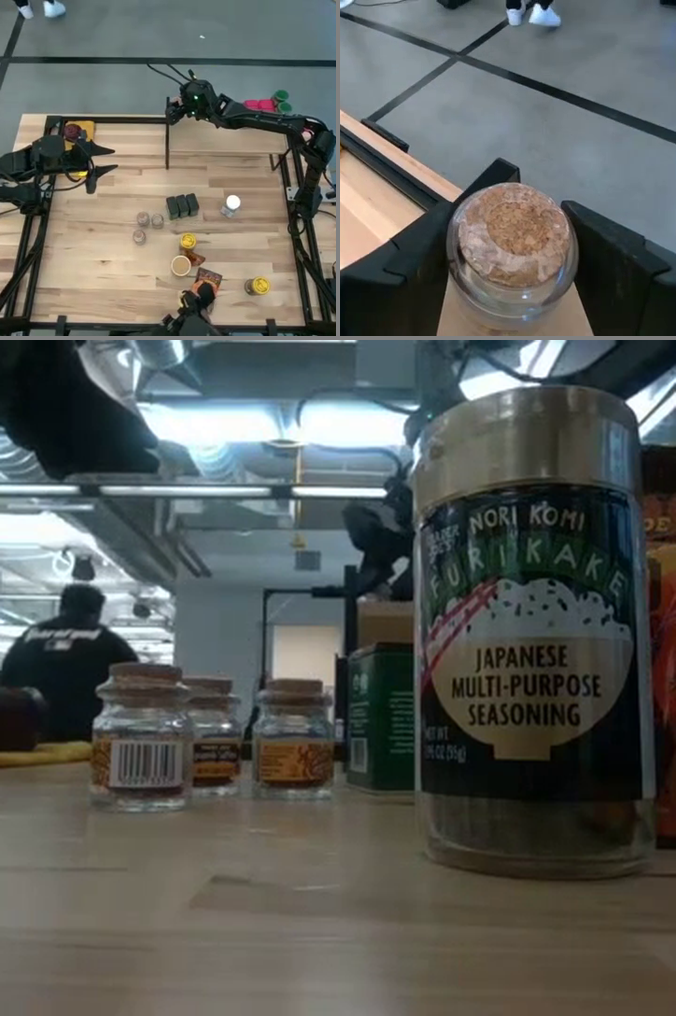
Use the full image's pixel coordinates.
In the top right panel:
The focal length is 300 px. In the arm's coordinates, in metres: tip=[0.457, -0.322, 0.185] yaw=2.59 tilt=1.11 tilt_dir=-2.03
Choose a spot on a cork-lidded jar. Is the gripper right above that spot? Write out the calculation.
Cork-lidded jar: at (511, 244)
Spot straight below the gripper: (509, 218)
Error right in the picture ≈ 0.002 m
Error up in the picture ≈ -0.022 m
Picture right, in the arm's axes = (cos(yaw), sin(yaw)) = (cos(2.59), sin(2.59)) = (-0.852, 0.524)
Picture up, in the arm's axes = (-sin(yaw), cos(yaw)) = (-0.524, -0.852)
Move = error right × picture right + error up × picture up = 0.002 × (-0.852, 0.524) + (-0.022) × (-0.524, -0.852) = (0.010, 0.020) m
Target = tip + move = (0.457, -0.322) + (0.010, 0.020) = (0.467, -0.302) m
Length of the move = √(0.010² + 0.020²) = 0.022 m
Lined up (within 0.02 m)? 0.022 ≥ 0.02, so no
